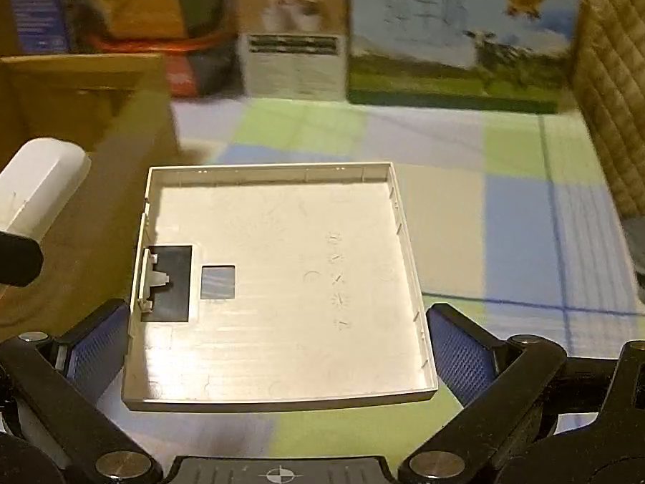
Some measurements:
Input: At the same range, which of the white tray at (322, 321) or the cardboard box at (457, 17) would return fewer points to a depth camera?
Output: the white tray
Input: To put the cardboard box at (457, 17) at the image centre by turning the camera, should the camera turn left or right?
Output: right
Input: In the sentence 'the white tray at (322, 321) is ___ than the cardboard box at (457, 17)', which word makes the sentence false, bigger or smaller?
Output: bigger
